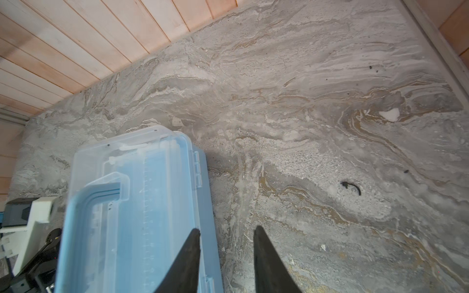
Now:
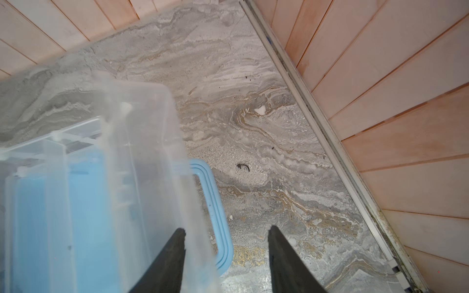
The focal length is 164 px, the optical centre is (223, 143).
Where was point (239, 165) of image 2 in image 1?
[344, 184]
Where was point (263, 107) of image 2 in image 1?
[395, 110]
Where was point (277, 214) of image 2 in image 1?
[403, 270]
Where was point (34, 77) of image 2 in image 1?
[146, 64]
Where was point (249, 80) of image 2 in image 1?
[375, 72]
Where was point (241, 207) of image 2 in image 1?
[341, 239]
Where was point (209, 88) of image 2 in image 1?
[312, 80]
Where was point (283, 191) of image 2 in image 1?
[418, 240]
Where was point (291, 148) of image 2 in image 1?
[443, 179]
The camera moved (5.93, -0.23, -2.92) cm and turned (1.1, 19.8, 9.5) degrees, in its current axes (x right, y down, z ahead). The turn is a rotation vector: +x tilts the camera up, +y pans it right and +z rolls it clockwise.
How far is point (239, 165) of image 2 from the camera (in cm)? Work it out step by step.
In image 1: (344, 184)
Lens distortion: small
Corrected for the turn = (344, 184) rotated by (-1.1, -19.8, -9.5) degrees = (277, 167)
Disparity in x = 277 - 239 = 38 px
Pixels from centre = 277 - 223 = 54 px
Depth = (focal length * move right - pixels from centre * move ahead) / disparity = (164 * 5.93 - 54 * (-2.92)) / 38 = (972.52 - (-157.68)) / 38 = 1130.2 / 38 = 29.7 cm
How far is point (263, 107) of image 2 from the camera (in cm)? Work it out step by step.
In image 1: (395, 110)
Lens distortion: small
Corrected for the turn = (395, 110) rotated by (-1.1, -19.8, -9.5) degrees = (300, 103)
Disparity in x = 300 - 263 = 37 px
Pixels from centre = 300 - 223 = 77 px
Depth = (focal length * move right - pixels from centre * move ahead) / disparity = (164 * 5.93 - 77 * (-2.92)) / 37 = (972.52 - (-224.84)) / 37 = 1197.36 / 37 = 32.4 cm
